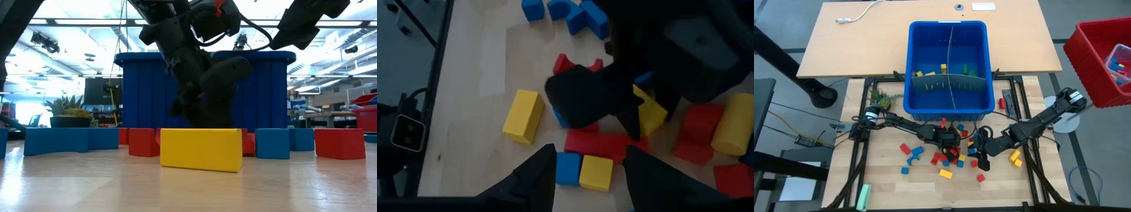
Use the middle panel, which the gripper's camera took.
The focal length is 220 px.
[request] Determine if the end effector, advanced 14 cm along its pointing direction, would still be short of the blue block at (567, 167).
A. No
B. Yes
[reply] A
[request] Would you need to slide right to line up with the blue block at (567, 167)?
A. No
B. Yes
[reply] A
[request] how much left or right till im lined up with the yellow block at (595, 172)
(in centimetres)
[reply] 1.7 cm to the right.
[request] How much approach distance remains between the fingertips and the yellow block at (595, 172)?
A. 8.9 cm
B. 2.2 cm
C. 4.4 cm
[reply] A
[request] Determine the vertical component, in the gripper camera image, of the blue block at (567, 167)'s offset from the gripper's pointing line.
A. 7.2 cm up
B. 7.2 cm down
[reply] B
